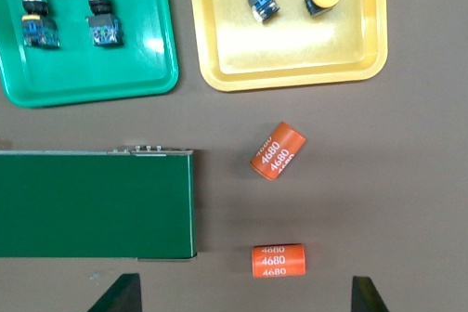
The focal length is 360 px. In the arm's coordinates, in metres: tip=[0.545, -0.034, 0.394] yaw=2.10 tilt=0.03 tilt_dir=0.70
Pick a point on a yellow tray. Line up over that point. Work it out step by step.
Yellow tray: pixel (289, 60)
Going straight down, the gripper lands at: (262, 159)
Error right in the picture ≈ 0.042 m
Error up in the picture ≈ 0.141 m
Picture right, in the arm's axes = (cos(yaw), sin(yaw)) = (cos(2.10), sin(2.10)) = (-0.505, 0.863)
Picture up, in the arm's axes = (-sin(yaw), cos(yaw)) = (-0.863, -0.505)
Move = error right * picture right + error up * picture up = 0.042 * (-0.505, 0.863) + 0.141 * (-0.863, -0.505) = (-0.143, -0.035) m
New position = tip + move = (0.545, -0.034) + (-0.143, -0.035) = (0.402, -0.069) m
Length of the move = sqrt((-0.143)^2 + (-0.035)^2) = 0.147 m
Lined up already (within 0.02 m)? 0.147 >= 0.02, so no
